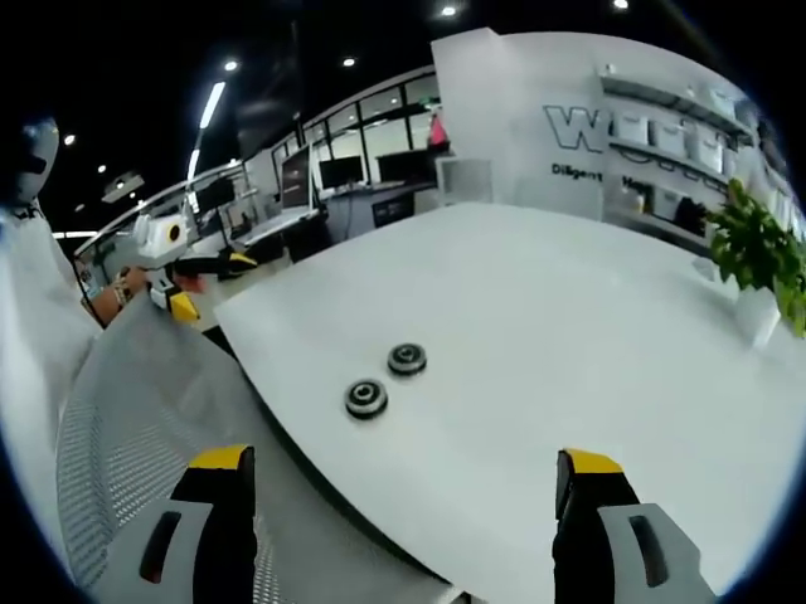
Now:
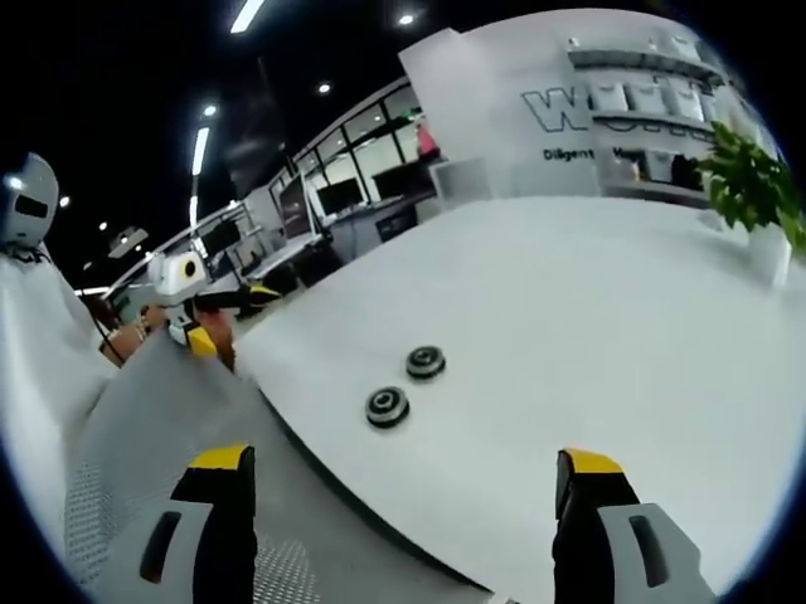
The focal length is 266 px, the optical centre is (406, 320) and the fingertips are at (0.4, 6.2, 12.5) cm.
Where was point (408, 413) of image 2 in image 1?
[386, 408]
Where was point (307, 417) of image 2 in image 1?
[286, 398]
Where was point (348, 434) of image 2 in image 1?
[326, 421]
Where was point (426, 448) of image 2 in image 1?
[401, 445]
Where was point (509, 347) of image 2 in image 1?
[489, 357]
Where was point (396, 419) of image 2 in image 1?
[374, 412]
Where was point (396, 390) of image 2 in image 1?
[376, 384]
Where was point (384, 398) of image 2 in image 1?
[364, 390]
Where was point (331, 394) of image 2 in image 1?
[311, 378]
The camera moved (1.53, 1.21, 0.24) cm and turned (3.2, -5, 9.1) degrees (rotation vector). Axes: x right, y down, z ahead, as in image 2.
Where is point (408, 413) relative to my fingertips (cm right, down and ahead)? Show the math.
In image 1: (386, 408)
Lens distortion: small
Corrected for the turn = (386, 408) rotated by (-3.2, 5, -9.1) degrees = (425, 425)
Shift in x = 425 - 408 = 17 px
Pixels from centre = 425 - 406 = 19 px
Depth = (focal length × move right - pixels from centre × move ahead) / shift = (266 × 1.53 - 19 × 0.24) / 17 = (406.98 - 4.56) / 17 = 402.42 / 17 = 23.7 cm
Right of the camera ≈ 0.2 cm
Down from the camera ≈ 8.5 cm
From the fingertips = (right, down, depth) - fingertips = (0.2, 8.5, 23.7) - (0.4, 6.2, 12.5) = (-0.2, 2.3, 11.2) cm
Between the fingers? no
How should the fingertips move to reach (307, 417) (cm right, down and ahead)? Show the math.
In image 1: (286, 398)
Lens distortion: too large to triangulate
Estimated depth ≈ 28.3 cm
Right of the camera ≈ -11.5 cm
Down from the camera ≈ 11.3 cm
From the fingertips = (right, down, depth) - fingertips = (-11.5, 11.3, 28.3) - (0.4, 6.2, 12.5) = (-11.9, 5.1, 15.8) cm
Between the fingers? no
